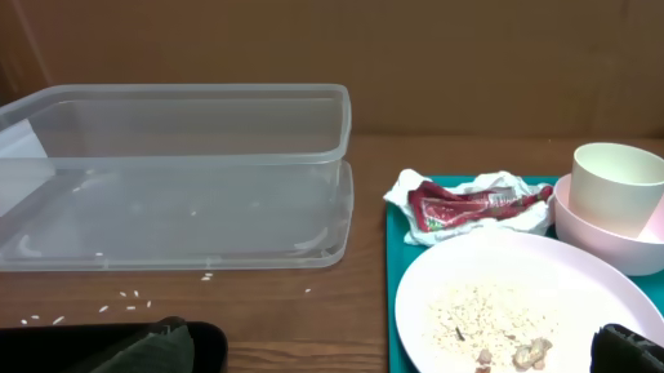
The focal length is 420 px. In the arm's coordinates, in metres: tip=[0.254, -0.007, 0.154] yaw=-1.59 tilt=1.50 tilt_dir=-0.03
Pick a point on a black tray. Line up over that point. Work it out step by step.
Black tray: pixel (27, 354)
Where the gripper would land: below the image
Gap right in the image ≈ -0.218 m
Gap up in the image ≈ 0.104 m
Image right, in the arm's axes = (cos(yaw), sin(yaw)) = (cos(-1.59), sin(-1.59)) = (-0.019, -1.000)
Image up, in the arm's axes = (-sin(yaw), cos(yaw)) = (1.000, -0.019)
Move = gap right · image right + gap up · image up = -0.218 · (-0.019, -1.000) + 0.104 · (1.000, -0.019) = (0.108, 0.216) m
New position = tip + move = (0.254, -0.007) + (0.108, 0.216) = (0.362, 0.209) m
Length of the move = √(0.108² + 0.216²) = 0.241 m
Lined up already (within 0.02 m)? 0.241 ≥ 0.02, so no
